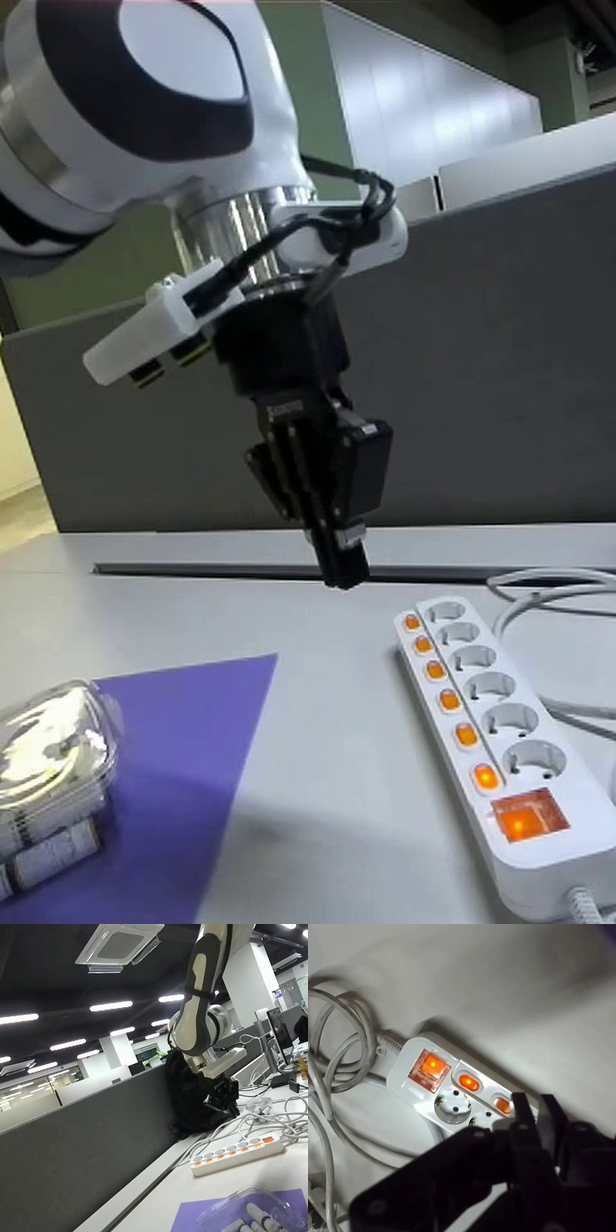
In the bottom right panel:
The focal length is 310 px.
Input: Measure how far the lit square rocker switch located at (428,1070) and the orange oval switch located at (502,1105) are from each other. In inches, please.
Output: 3.3 inches
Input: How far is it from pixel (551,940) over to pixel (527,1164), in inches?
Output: 10.5 inches
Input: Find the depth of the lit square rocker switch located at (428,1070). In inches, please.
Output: 12.5 inches
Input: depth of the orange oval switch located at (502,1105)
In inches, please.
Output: 12.5 inches
